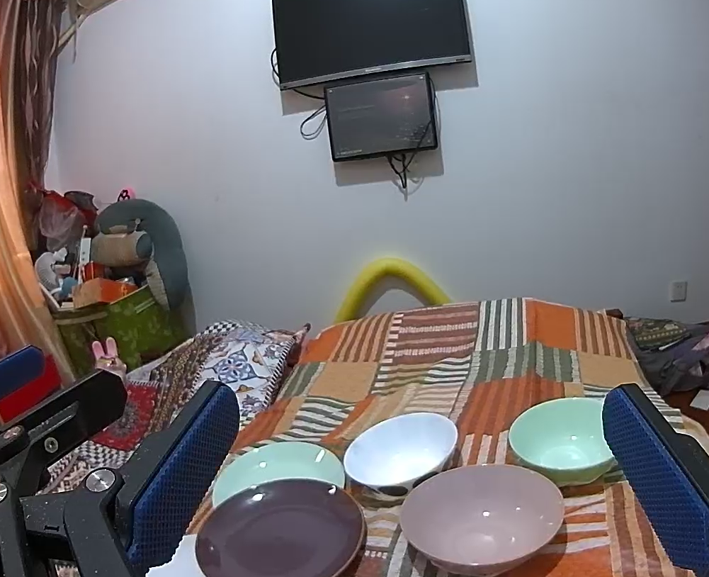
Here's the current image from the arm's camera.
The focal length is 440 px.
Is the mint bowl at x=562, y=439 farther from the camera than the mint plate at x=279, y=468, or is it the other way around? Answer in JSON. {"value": "mint plate"}
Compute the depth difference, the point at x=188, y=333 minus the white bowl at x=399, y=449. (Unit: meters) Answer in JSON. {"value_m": 1.41}
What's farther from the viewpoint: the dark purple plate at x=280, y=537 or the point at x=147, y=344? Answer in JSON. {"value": "point at x=147, y=344"}
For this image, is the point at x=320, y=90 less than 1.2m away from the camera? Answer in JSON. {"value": false}
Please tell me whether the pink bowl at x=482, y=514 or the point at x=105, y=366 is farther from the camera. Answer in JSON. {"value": "point at x=105, y=366"}
